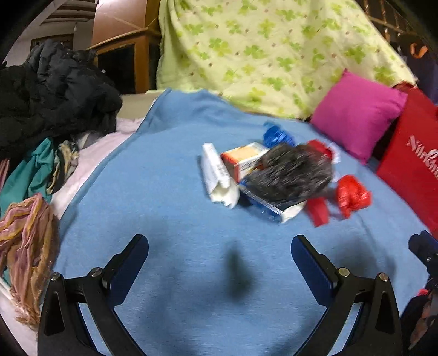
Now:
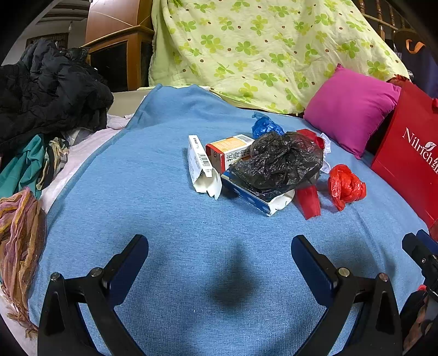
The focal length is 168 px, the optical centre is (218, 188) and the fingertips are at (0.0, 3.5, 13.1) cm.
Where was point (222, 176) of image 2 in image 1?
[238, 186]
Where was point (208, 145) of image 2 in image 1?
[223, 155]
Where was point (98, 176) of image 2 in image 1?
[112, 182]
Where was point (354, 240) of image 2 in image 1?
[359, 246]
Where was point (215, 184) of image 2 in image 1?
[231, 194]
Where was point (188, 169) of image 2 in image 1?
[204, 178]
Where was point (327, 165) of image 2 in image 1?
[335, 174]
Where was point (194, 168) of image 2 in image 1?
[210, 177]
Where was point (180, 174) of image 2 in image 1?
[195, 182]
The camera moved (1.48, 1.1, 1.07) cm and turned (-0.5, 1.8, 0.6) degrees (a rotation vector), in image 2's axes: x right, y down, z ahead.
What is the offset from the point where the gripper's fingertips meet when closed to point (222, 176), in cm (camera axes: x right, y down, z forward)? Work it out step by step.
Match in image 1: (238, 186)
Lens distortion: small
Corrected for the turn = (238, 186) rotated by (0.5, -1.8, -0.6) degrees = (233, 184)
Disparity in x = 233 - 222 = 11 px
Pixels from centre = 233 - 218 = 15 px
Depth = (focal length * move right - pixels from centre * move ahead) / disparity = (168 * 1.48 - 15 * 1.07) / 11 = (248.64 - 16.05) / 11 = 232.59 / 11 = 21.1 cm
Right of the camera = (x - centre x) * depth / focal length = (222 - 218) * 21.1 / 168 = 0.5 cm
Down from the camera = (y - centre y) * depth / focal length = (176 - 188) * 21.1 / 168 = -1.5 cm
Offset = (right, down, depth) - fingertips = (0.5, -1.5, 21.1) - (0.0, 3.5, 13.1) = (0.5, -5.0, 8.0) cm
If I closed now, would that point be between the fingertips? no
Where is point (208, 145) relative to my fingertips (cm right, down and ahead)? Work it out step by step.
Match in image 1: (223, 155)
Lens distortion: small
Corrected for the turn = (223, 155) rotated by (0.5, -1.8, -0.6) degrees = (217, 153)
Disparity in x = 217 - 208 = 9 px, too small to triangulate
Depth: about 26.7 cm
Right of the camera = (x - centre x) * depth / focal length = (208 - 218) * 26.7 / 168 = -1.6 cm
Down from the camera = (y - centre y) * depth / focal length = (145 - 188) * 26.7 / 168 = -6.8 cm
Offset = (right, down, depth) - fingertips = (-1.6, -6.8, 26.7) - (0.0, 3.5, 13.1) = (-1.6, -10.3, 13.6) cm
If I closed now, would that point be between the fingertips? no
